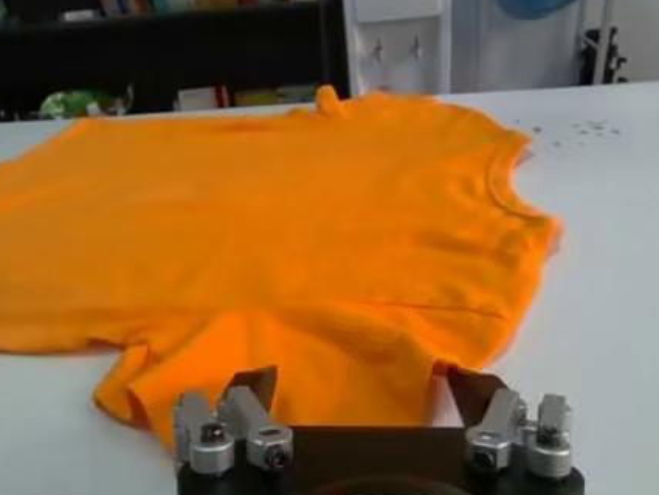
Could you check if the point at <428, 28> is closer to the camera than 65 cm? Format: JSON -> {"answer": false}
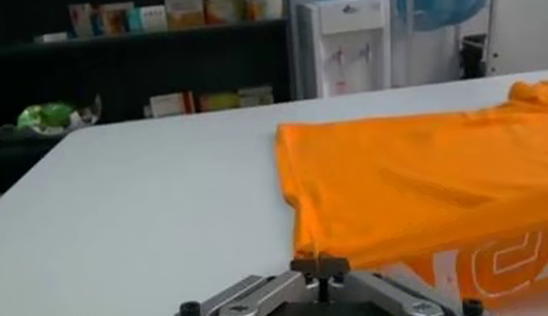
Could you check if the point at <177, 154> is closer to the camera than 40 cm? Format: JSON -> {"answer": false}
